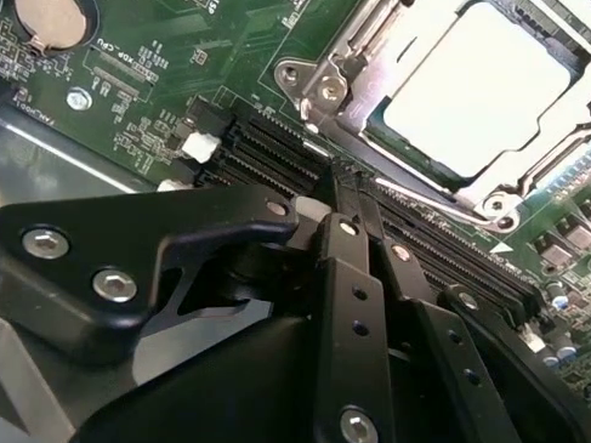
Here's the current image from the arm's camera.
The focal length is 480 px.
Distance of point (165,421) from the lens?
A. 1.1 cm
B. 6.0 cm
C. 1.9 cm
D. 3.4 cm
B. 6.0 cm
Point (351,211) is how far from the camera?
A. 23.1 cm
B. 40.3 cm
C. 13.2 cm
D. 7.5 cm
C. 13.2 cm
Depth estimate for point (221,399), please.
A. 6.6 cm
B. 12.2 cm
A. 6.6 cm
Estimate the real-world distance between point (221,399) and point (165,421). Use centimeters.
0.9 cm.
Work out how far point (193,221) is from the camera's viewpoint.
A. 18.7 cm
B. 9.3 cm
B. 9.3 cm
